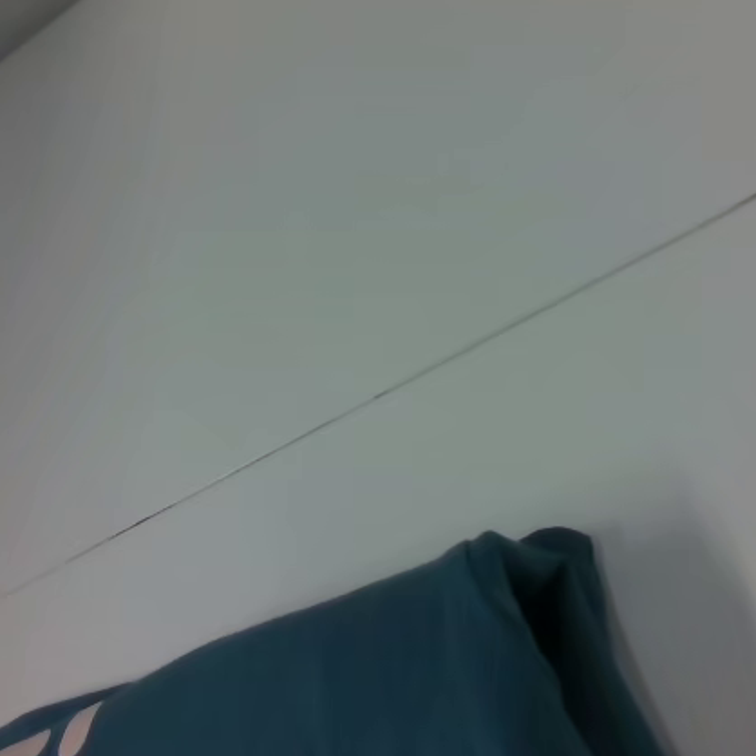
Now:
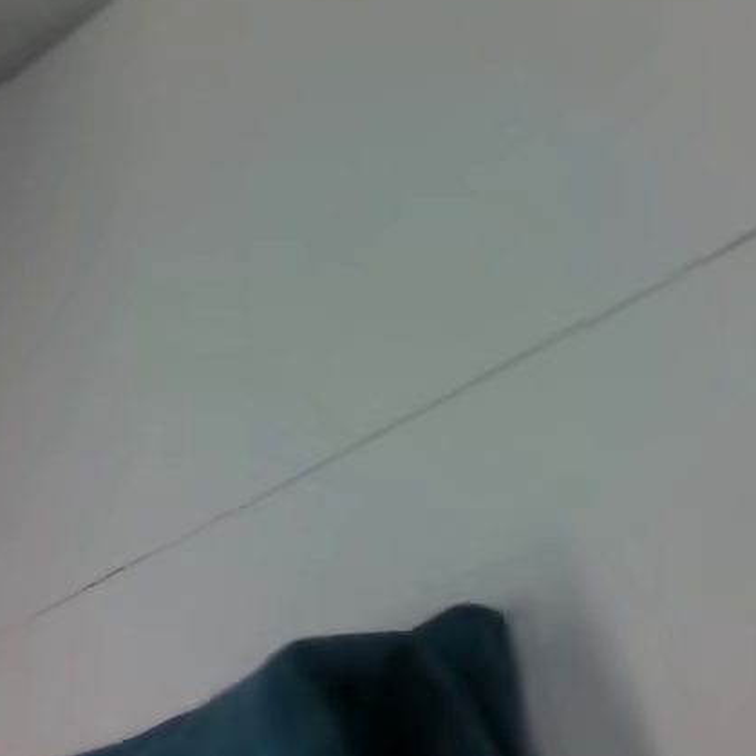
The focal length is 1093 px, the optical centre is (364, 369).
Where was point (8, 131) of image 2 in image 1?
[32, 87]
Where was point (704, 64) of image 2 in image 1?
[714, 23]
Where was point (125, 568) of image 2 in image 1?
[150, 520]
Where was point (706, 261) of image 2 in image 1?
[709, 223]
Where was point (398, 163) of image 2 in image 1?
[413, 123]
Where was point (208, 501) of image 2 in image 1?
[229, 456]
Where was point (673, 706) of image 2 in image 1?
[664, 652]
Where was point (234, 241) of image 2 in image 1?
[253, 200]
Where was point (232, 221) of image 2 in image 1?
[251, 180]
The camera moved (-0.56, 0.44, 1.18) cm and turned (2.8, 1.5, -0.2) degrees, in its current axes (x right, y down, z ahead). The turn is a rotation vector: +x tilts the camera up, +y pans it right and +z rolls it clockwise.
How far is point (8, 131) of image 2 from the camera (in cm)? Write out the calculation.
In image 1: (32, 87)
Lens distortion: small
Without the rotation = (32, 87) rotated by (-2.8, -1.5, 0.2) degrees = (5, 140)
Parallax in y = 140 - 131 = 9 px, too small to triangulate
Depth: about 80.2 cm
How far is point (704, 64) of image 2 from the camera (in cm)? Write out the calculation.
In image 1: (714, 23)
Lens distortion: small
Without the rotation = (714, 23) rotated by (-2.8, -1.5, 0.2) degrees = (679, 85)
Parallax in x = 679 - 704 = -25 px
Pixels from centre = 679 - 364 = 315 px
Depth = (focal length * move right - pixels from centre * move ahead) / parallax = (1093 * (-0.56) - 315 * 1.18) / (-25) = (-612.08 - 371.7) / (-25) = -983.78 / (-25) = 39.4 cm
